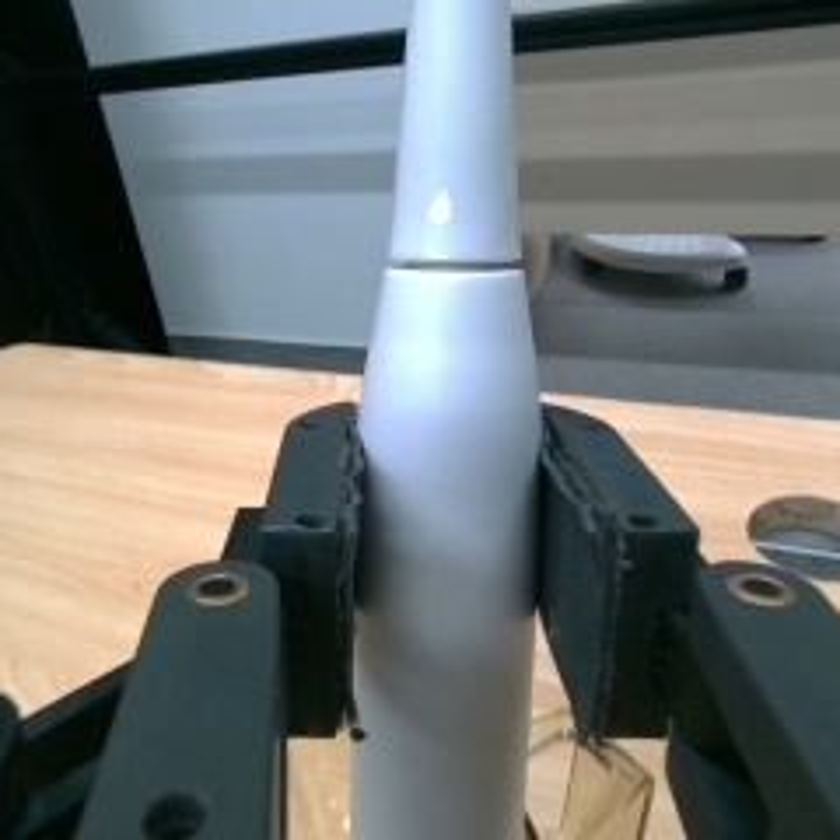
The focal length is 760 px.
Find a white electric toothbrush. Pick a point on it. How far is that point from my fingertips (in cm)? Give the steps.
Where the fingertips would meet: at (436, 463), depth ≈ 11.2 cm
White electric toothbrush: at (446, 421), depth ≈ 8.7 cm
Forward = object depth - fingertip depth = 8.7 - 11.2 = -2.5 cm
Right of the fingertips ≈ -0.1 cm
Down from the fingertips ≈ -0.6 cm
Distance = √(forward² + right² + down²) = √((-2.5)² + (-0.1)² + (-0.6)²) = 2.6 cm
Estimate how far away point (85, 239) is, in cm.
146.8
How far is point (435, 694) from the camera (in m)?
0.093
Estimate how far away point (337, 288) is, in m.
1.507
